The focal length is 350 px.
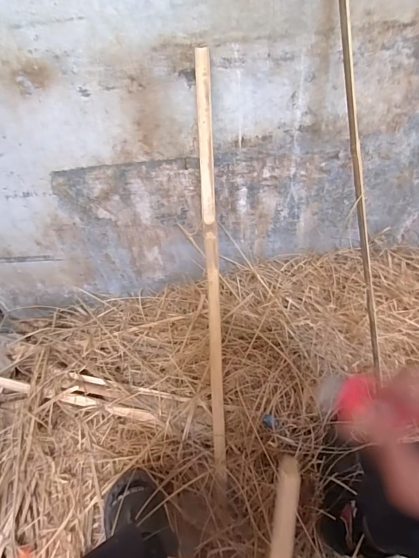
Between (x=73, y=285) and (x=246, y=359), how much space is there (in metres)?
0.58

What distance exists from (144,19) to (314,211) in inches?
20.78

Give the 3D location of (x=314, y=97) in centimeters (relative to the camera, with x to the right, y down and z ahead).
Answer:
(19.3, -33.5, 64.4)

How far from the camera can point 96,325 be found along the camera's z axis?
40.68 inches

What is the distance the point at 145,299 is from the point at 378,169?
0.72 meters

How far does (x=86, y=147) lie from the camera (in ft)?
2.38

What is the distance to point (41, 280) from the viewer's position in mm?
1065

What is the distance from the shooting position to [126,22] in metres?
0.56

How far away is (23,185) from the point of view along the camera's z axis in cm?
80.2

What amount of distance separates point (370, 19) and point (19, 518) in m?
1.23

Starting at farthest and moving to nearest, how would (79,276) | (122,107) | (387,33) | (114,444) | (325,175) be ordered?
(79,276)
(114,444)
(325,175)
(122,107)
(387,33)

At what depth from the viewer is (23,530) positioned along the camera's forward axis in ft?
2.63

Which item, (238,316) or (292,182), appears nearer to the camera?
(292,182)

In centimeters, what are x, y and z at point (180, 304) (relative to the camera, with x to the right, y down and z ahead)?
(-8.5, 7.5, 103.6)

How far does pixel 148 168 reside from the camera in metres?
0.76

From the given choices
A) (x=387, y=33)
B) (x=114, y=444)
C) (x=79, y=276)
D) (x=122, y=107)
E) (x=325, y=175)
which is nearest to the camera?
(x=387, y=33)

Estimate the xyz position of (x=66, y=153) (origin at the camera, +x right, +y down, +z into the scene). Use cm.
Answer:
(-30.1, -26.4, 73.6)

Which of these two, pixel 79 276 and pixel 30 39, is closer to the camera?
pixel 30 39

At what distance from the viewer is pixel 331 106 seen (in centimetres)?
65.6

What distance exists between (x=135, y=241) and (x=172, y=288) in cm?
18.8

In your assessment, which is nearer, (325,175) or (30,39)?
(30,39)

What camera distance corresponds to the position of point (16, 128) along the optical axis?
2.285 ft

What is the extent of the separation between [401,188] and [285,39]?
423mm
